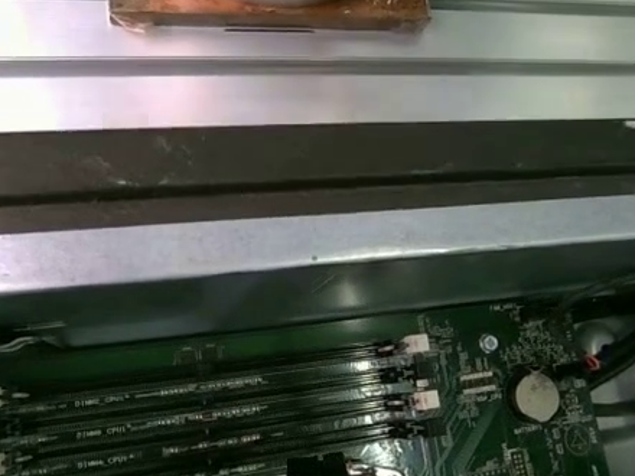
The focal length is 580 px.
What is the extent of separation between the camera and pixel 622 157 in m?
0.09

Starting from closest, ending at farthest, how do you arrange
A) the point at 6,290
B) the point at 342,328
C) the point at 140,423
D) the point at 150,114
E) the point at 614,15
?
1. the point at 6,290
2. the point at 140,423
3. the point at 342,328
4. the point at 150,114
5. the point at 614,15

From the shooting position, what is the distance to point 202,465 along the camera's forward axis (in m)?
0.20

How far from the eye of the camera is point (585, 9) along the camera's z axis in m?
0.34

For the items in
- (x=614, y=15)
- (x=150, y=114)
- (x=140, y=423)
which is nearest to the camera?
(x=140, y=423)

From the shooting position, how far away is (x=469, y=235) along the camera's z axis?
0.08m

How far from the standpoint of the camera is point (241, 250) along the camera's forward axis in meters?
0.07

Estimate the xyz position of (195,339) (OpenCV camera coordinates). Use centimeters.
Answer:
(-4.5, 3.7, 20.6)

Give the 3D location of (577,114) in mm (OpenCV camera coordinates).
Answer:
(139, -66, 316)

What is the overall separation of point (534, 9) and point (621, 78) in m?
0.06

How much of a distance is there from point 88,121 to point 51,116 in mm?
15

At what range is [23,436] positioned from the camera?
0.587ft

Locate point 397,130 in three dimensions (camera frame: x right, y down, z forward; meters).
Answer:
(0.010, -0.014, 0.077)

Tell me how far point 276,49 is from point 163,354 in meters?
0.16

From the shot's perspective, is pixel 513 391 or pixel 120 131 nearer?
pixel 120 131

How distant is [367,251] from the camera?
0.238 feet

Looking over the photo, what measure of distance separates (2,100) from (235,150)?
0.21 meters

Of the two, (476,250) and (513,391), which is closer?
(476,250)

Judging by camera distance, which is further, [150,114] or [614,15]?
[614,15]

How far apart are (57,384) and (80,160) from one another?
0.15 metres

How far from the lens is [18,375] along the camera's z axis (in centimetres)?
18.7

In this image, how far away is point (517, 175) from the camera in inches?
3.21

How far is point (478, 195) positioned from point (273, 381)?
0.15 metres
